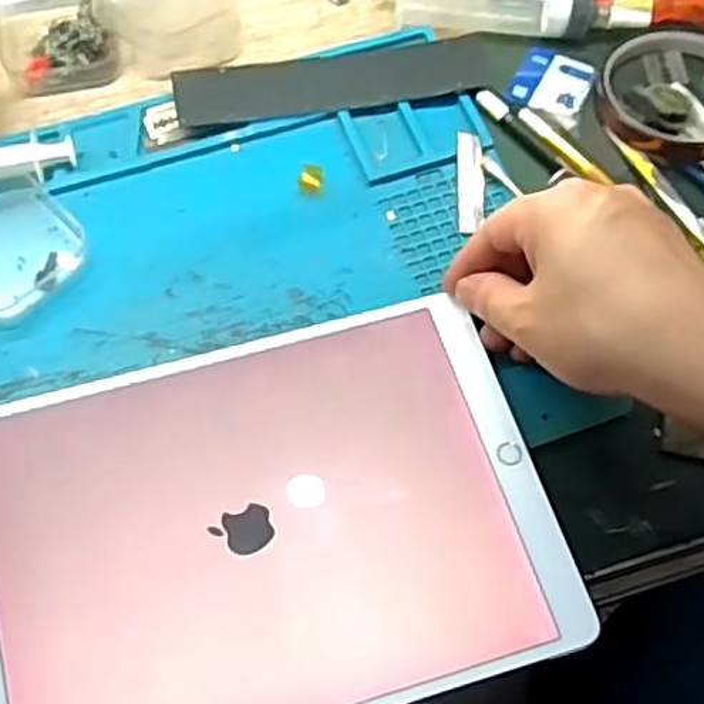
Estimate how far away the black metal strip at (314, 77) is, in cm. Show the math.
Edge pixels: (174, 101), (490, 64)
True size ≈ 16.9 cm
Size in pixels = sqrt((490 - 174)^2 + (101 - 64)^2) = 318 px
Focal length ≈ 820 px
Depth = focal length * true size / size in pixels = 820 * 16.9 / 318 = 43.6 cm
